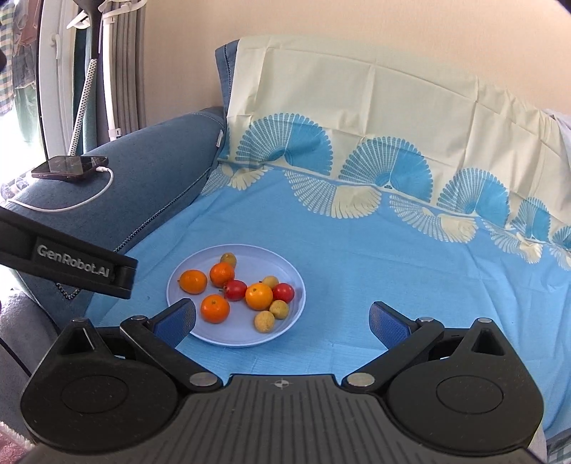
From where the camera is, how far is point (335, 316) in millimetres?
366

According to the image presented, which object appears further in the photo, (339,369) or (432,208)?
(432,208)

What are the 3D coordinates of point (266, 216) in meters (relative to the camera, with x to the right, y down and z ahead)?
(-0.034, -0.048, 0.552)

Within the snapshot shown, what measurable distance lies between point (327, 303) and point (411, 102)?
1.893 ft

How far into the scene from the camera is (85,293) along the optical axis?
0.305 metres

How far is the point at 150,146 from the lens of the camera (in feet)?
1.544

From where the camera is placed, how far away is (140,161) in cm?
42.8

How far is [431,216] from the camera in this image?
2.046ft

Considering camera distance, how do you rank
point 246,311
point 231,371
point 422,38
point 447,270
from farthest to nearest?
1. point 422,38
2. point 447,270
3. point 246,311
4. point 231,371

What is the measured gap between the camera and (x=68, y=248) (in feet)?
0.289

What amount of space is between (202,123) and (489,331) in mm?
735

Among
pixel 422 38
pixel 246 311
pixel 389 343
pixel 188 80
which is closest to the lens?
pixel 389 343

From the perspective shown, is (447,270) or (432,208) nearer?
(447,270)

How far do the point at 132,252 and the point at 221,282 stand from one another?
0.578ft

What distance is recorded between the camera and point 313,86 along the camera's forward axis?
24.45 inches

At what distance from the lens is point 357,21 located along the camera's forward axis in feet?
1.910

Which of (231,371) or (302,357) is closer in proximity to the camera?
(231,371)

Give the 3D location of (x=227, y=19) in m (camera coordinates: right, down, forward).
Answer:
(-0.192, -0.761, 0.674)

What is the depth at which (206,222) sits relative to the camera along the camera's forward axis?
51.7 centimetres

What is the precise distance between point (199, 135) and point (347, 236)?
1.424 feet

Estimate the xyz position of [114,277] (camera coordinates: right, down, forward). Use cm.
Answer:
(-7.8, 1.7, 10.5)

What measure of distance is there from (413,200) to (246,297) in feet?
1.763

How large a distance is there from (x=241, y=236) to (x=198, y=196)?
21.4 cm
